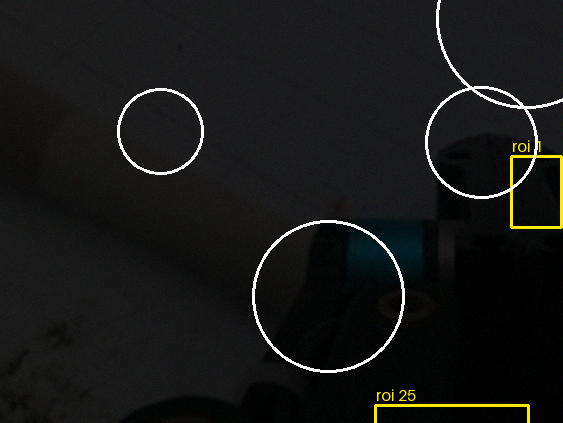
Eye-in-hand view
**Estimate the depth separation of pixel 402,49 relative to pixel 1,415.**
2.2 cm

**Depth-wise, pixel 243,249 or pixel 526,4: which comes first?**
pixel 243,249

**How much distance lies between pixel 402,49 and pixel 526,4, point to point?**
2.9 cm

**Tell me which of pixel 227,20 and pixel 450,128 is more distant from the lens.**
pixel 227,20

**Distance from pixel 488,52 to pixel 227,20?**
5.4 cm

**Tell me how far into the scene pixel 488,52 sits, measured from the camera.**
12.9 cm

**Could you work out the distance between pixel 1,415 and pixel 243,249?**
4.1 cm

